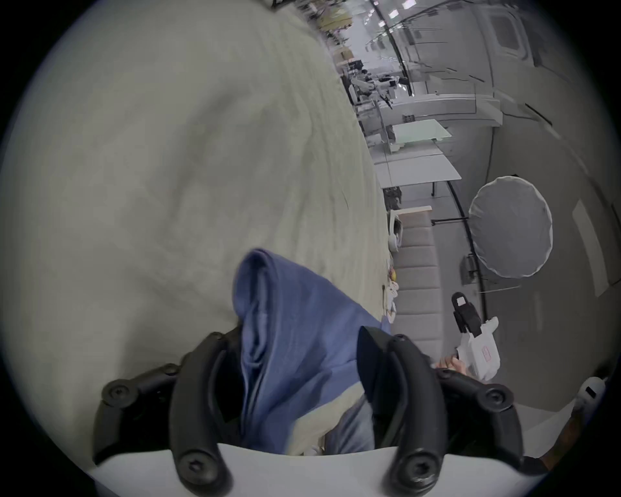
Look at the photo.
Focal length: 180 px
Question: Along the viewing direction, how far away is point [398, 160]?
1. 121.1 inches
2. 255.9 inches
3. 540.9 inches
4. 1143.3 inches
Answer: 1

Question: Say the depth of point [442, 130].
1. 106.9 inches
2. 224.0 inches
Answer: 1

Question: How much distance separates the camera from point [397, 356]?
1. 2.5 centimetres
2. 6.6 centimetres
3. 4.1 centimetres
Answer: 2

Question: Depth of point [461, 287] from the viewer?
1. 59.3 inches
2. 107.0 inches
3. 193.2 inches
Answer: 3

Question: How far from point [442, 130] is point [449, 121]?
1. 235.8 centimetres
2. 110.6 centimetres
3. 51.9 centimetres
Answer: 1

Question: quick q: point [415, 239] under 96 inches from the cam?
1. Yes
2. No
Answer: 1

